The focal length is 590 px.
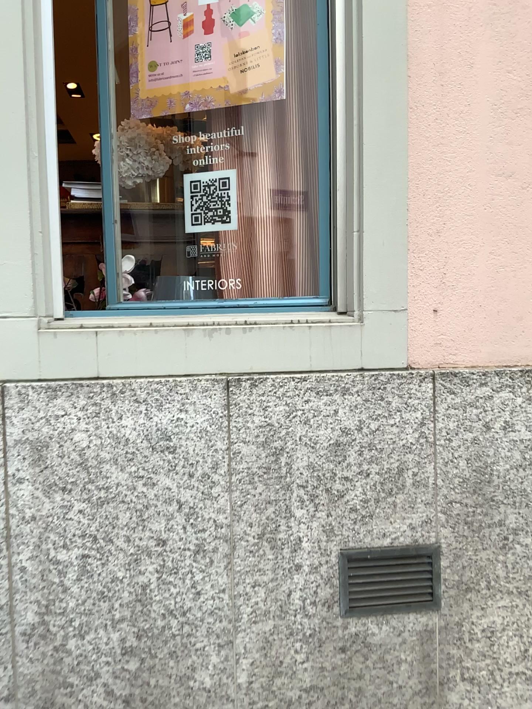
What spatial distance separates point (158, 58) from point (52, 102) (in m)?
0.54

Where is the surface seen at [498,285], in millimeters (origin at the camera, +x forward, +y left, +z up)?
(1814, -718, 189)

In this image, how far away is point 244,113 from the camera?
7.43 feet

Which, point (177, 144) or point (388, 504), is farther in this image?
point (177, 144)

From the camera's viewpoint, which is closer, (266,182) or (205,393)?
(205,393)

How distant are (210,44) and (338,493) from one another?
5.19ft

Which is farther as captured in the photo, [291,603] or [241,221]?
[241,221]

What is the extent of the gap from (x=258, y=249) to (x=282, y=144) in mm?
420

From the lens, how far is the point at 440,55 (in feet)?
5.74

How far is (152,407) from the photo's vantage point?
1696 mm

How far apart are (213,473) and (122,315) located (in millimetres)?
537

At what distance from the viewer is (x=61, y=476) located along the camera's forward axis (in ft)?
5.50

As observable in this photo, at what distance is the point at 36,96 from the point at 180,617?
1.56 metres

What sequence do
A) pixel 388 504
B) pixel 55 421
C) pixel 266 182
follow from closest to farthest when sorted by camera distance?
pixel 55 421
pixel 388 504
pixel 266 182

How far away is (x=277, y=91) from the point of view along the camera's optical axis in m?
2.05

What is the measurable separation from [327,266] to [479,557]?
102 centimetres

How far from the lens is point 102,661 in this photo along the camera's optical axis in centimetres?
170

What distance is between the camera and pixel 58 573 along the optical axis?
168 centimetres

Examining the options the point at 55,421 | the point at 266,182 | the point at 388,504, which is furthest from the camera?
the point at 266,182

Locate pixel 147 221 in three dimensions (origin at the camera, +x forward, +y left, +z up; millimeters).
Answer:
(2449, 489, 519)

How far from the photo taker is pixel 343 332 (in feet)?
5.82

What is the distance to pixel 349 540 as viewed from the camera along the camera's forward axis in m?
1.77

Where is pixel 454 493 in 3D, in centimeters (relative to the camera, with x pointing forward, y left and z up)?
(180, -58, -45)
